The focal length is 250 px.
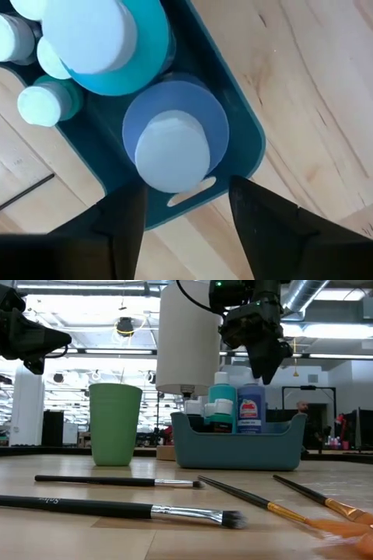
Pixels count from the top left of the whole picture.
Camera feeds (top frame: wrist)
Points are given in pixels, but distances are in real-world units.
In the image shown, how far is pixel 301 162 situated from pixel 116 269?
0.807ft

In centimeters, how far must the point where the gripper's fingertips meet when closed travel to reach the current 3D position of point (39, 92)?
10.8

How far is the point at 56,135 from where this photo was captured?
0.261 m

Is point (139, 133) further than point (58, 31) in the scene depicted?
Yes

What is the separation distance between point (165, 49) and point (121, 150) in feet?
0.583

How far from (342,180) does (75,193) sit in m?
0.292

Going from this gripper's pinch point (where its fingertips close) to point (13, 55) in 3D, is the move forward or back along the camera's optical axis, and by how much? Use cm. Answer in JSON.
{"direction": "forward", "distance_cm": 2.9}

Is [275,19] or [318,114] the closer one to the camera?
[275,19]

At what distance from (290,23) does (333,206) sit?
196 millimetres

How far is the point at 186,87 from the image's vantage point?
11.4cm

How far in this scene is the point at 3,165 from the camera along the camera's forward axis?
273 mm

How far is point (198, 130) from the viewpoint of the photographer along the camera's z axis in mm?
89

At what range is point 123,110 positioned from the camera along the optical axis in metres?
0.249

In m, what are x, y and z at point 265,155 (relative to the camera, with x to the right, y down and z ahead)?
(0.081, 0.016, 0.266)

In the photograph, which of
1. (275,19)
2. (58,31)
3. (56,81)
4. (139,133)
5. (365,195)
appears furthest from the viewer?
(365,195)

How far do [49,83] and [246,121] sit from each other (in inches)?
5.35

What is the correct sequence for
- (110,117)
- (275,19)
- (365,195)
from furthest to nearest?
(365,195) > (110,117) > (275,19)

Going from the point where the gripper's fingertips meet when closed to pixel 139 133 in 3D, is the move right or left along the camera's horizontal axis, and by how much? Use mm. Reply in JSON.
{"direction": "left", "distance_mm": 23}

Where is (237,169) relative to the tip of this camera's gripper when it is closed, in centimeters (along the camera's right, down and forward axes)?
(3.7, 0.4, 8.9)

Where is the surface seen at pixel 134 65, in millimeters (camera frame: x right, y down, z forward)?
(-22, -30, 102)

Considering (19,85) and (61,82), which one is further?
(19,85)

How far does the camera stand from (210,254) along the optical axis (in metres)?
0.307

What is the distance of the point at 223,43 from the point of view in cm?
23.1

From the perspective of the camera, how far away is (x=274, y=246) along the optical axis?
7.3cm

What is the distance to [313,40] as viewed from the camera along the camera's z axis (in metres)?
0.230

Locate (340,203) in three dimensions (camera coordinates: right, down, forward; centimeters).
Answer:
(16.6, 6.8, 28.3)

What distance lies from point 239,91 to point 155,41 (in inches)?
3.14
